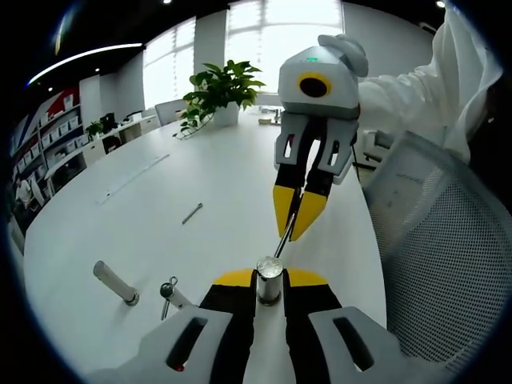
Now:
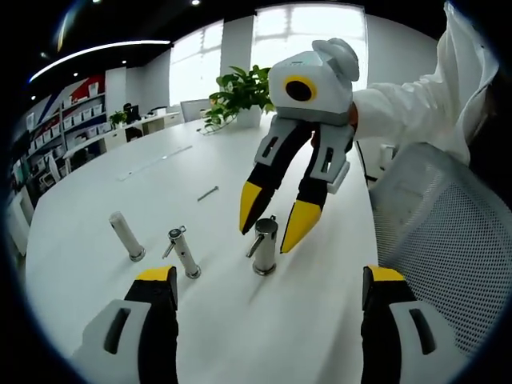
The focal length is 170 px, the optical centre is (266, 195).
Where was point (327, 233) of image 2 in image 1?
[329, 244]
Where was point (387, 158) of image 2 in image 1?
[369, 144]
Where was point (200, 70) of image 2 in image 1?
[173, 69]
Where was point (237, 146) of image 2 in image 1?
[217, 148]
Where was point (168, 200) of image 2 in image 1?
[152, 225]
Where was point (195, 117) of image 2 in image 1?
[171, 119]
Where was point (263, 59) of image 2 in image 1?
[237, 53]
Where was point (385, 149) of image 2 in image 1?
[367, 134]
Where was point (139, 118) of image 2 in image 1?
[115, 126]
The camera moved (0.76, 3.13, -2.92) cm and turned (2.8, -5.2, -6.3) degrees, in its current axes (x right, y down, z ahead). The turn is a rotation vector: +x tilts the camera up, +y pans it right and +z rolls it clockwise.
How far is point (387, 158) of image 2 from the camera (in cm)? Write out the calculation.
Same point in image 1: (369, 144)
Lens distortion: too large to triangulate
Depth by eye ≈ 173.9 cm
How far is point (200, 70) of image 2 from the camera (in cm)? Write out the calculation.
Same point in image 1: (173, 69)
Lens distortion: too large to triangulate
Depth by eye ≈ 249.6 cm
